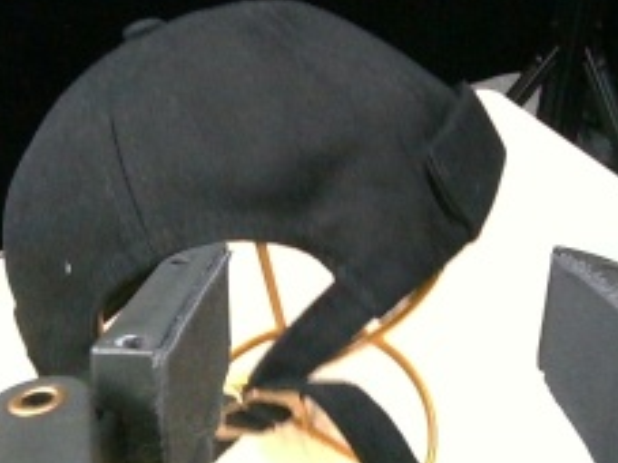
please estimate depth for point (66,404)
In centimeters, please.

6.5 cm

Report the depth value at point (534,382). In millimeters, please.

368 mm

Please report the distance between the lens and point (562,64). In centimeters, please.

137.4 cm

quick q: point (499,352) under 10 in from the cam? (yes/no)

no

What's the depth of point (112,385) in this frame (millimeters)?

69 mm

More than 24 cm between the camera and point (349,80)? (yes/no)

no

